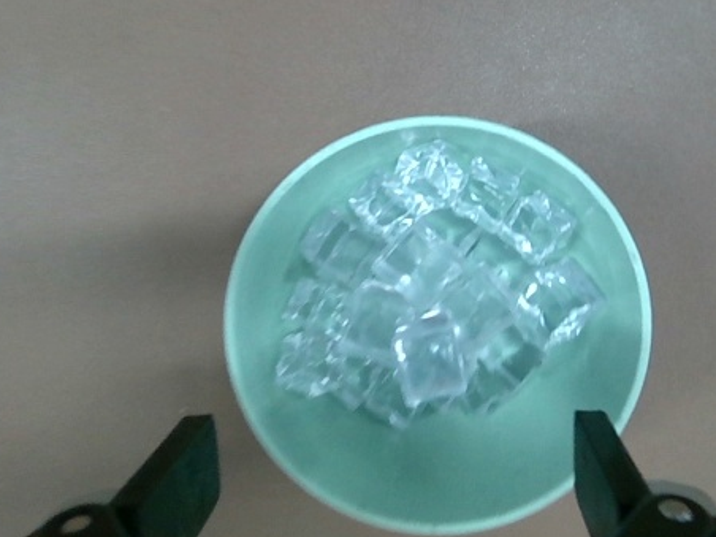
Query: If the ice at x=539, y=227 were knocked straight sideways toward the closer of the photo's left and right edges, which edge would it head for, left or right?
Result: right
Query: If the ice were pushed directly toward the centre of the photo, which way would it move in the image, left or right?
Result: left
